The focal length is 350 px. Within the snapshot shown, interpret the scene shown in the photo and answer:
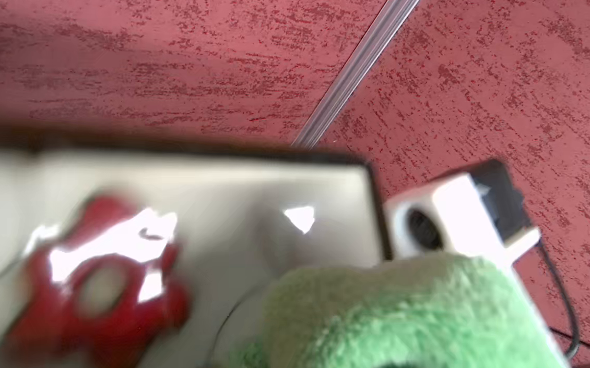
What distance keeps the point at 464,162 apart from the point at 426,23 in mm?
235

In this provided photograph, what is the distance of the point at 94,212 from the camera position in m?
0.078

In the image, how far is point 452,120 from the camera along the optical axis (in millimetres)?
602

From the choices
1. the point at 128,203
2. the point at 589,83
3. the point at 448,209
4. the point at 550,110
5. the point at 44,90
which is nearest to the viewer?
the point at 128,203

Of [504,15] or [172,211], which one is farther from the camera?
[504,15]

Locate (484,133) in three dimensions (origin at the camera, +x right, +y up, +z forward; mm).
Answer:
(315, 78, 572)

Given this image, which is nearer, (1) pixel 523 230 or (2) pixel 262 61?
(1) pixel 523 230

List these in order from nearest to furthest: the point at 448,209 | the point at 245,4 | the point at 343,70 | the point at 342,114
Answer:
the point at 448,209 → the point at 245,4 → the point at 343,70 → the point at 342,114

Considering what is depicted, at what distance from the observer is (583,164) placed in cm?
49.0

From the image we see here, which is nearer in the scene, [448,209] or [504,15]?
[448,209]

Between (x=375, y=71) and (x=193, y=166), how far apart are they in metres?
0.652

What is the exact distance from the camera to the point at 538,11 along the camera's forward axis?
503 millimetres

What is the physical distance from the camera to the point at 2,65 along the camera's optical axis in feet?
1.111

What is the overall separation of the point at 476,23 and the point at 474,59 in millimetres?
51

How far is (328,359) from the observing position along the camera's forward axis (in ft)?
0.202

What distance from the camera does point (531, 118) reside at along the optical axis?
20.68 inches

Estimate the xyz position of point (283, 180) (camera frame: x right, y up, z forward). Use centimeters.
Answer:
(-0.3, 0.1, 10.7)

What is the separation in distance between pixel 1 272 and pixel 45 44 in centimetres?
35.6

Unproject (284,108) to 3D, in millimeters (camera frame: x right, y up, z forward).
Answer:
(-18, 135, 683)

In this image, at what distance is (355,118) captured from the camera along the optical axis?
0.727m

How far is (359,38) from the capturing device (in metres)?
0.655
